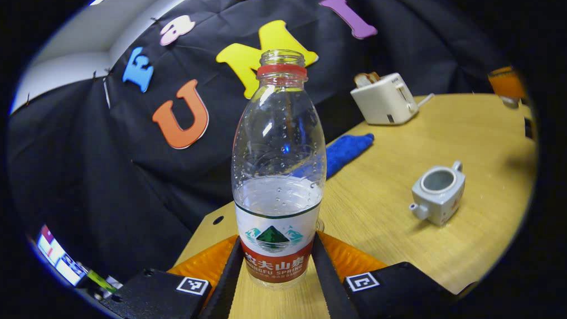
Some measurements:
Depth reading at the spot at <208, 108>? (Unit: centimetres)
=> 59.7
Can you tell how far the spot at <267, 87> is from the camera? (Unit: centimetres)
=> 9.3
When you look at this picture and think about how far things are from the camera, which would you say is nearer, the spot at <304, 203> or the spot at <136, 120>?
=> spot at <304, 203>
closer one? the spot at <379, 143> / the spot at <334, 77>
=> spot at <379, 143>
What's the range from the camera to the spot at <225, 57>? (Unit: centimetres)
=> 54.0
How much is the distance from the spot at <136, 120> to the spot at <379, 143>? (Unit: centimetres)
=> 97.6
